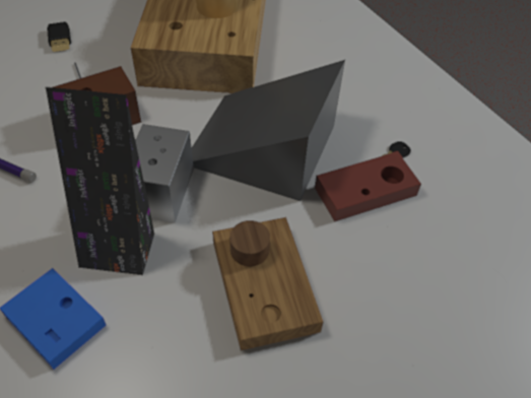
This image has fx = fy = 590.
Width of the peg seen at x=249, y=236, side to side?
3.4 centimetres
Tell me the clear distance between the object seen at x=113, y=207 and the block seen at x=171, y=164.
1.5 centimetres
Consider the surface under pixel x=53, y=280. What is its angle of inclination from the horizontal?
0 deg
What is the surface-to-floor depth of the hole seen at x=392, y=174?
1.6 centimetres
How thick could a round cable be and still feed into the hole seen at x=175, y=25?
1.5 centimetres
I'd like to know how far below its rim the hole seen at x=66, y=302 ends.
0.7 centimetres
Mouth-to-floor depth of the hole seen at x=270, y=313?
0.3 centimetres
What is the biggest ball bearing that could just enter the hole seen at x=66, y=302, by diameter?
1.1 centimetres
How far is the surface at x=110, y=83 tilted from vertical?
90 deg
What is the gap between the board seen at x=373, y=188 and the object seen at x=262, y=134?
0.7 centimetres
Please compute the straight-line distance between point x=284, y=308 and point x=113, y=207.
15.9 centimetres
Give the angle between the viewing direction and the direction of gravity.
39 deg
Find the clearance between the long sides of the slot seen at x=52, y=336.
0.6 centimetres
